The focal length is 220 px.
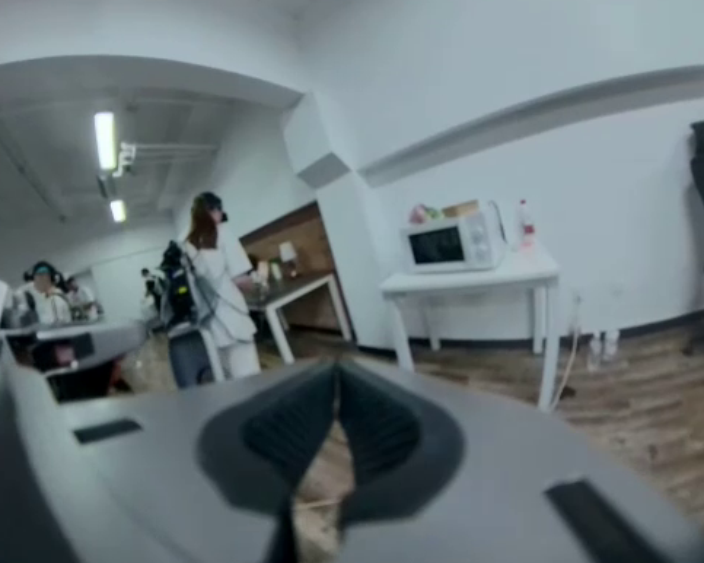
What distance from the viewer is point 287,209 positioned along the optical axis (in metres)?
2.04

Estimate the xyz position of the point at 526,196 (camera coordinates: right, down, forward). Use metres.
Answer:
(1.033, -0.462, 1.033)

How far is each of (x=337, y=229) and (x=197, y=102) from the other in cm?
237.5

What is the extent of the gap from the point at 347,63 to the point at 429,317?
2.02 meters

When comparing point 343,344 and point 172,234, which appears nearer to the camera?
point 343,344

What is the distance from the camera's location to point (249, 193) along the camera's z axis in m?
2.33

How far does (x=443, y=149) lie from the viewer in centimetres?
119.4

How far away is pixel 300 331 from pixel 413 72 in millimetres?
2866

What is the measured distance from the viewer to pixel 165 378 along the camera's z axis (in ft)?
7.01

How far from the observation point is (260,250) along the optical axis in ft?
9.15

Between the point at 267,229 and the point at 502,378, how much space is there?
8.912 feet

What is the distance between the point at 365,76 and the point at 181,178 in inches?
173.01

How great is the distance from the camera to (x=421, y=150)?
4.173 feet

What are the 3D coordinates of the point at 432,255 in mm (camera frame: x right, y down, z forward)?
(393, -119, 1036)

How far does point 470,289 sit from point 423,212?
1.390 feet

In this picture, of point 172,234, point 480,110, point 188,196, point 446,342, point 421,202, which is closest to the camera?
point 480,110

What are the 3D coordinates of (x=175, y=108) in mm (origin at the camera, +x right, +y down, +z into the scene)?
(-2255, -2151, 1745)

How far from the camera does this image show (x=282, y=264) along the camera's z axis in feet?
8.39

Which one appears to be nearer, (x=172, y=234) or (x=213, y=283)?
(x=213, y=283)

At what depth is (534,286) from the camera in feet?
2.39

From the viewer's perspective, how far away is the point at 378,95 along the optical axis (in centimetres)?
113.1

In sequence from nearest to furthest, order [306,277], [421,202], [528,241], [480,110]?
[480,110], [528,241], [421,202], [306,277]

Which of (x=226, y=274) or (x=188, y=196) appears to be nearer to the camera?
(x=226, y=274)
